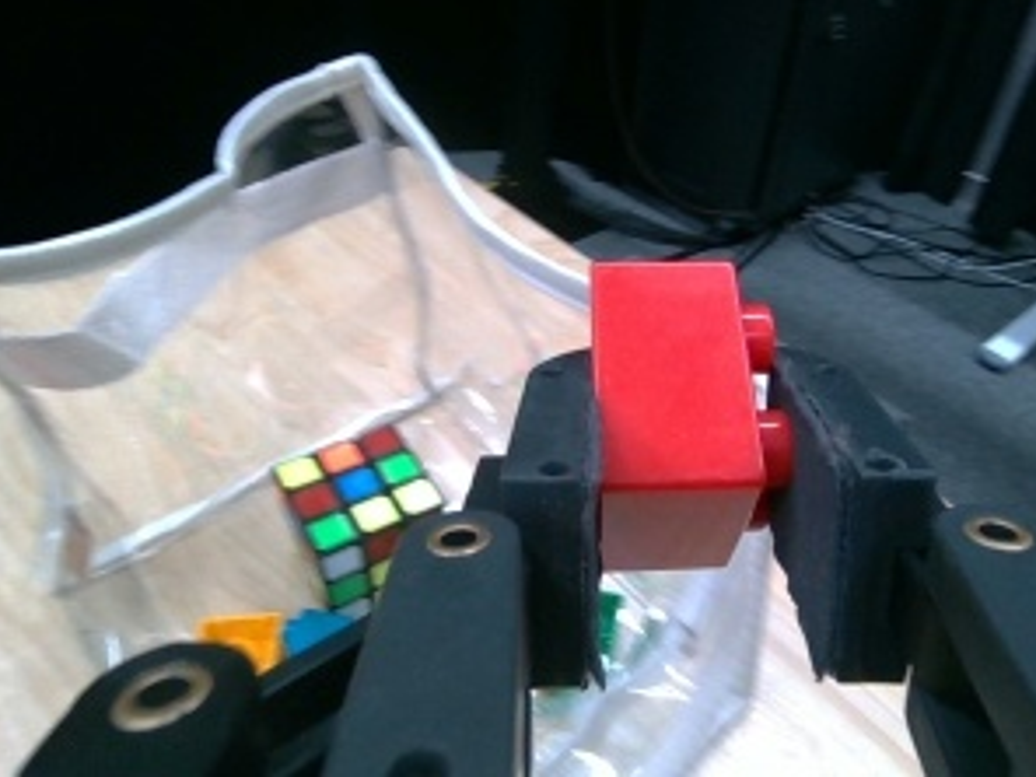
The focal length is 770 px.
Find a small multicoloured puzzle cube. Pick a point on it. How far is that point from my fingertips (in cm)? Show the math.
Where the fingertips would meet: at (682, 401), depth: about 11.2 cm
Small multicoloured puzzle cube: at (358, 488), depth: about 32.3 cm
Ahead = object depth - fingertip depth = 32.3 - 11.2 = 21.1 cm
Right of the fingertips: about -12.1 cm
Down from the fingertips: about 4.9 cm
Distance = sqrt(ahead^2 + right^2 + down^2) = sqrt(21.1^2 + (-12.1)^2 + 4.9^2) = 24.8 cm
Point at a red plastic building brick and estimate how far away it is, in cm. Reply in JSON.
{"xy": [680, 344], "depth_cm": 9.9}
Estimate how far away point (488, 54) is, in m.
1.579
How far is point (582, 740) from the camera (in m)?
0.310
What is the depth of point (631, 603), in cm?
35.9
